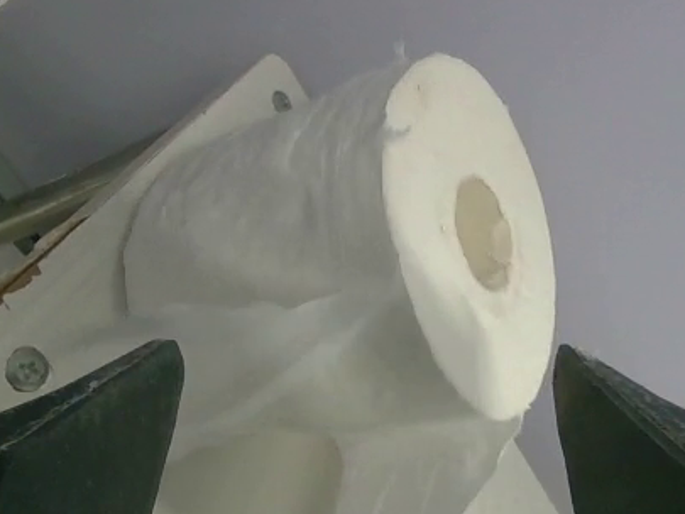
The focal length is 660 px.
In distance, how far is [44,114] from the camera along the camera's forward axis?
1.538 ft

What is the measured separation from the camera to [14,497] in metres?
0.08

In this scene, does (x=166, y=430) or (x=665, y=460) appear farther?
(x=166, y=430)

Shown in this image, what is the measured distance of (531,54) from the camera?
32.7cm

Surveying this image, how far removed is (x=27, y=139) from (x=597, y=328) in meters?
0.41

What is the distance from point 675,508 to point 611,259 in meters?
0.31

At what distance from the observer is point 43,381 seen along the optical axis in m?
0.18

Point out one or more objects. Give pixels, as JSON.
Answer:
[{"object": "roll", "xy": [362, 257]}]

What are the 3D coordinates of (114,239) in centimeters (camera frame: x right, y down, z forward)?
(-6.9, -0.5, 20.8)

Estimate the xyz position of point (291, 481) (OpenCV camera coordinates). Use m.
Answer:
(-0.019, 0.085, 0.251)

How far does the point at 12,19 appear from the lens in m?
0.43

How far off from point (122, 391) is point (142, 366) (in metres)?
0.01

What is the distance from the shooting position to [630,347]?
1.324 ft

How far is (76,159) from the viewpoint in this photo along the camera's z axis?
1.571ft

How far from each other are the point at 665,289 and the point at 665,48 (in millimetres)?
140

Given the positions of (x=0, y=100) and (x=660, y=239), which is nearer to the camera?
(x=660, y=239)

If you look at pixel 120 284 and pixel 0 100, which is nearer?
pixel 120 284

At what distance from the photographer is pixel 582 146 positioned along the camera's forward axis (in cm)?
34.3
